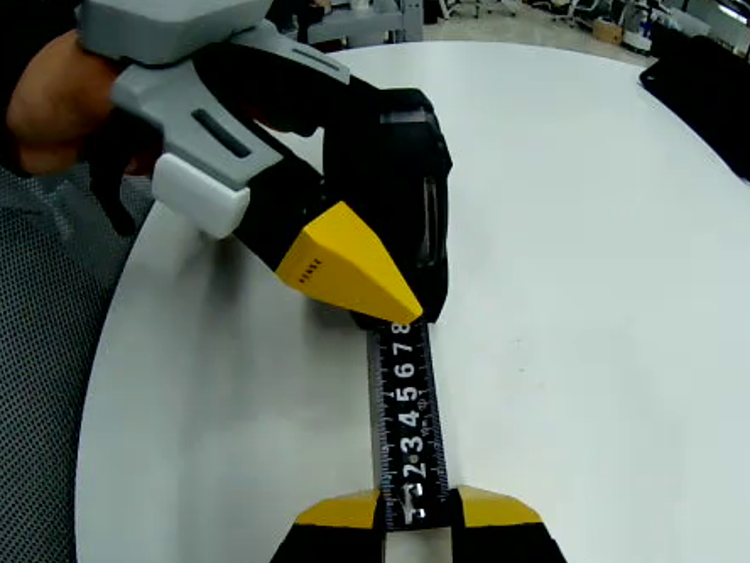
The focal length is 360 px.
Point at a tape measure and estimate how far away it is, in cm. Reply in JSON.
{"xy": [414, 486], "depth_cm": 11.4}
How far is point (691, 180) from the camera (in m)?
0.22
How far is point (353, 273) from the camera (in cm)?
10.9
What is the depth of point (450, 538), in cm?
11.4
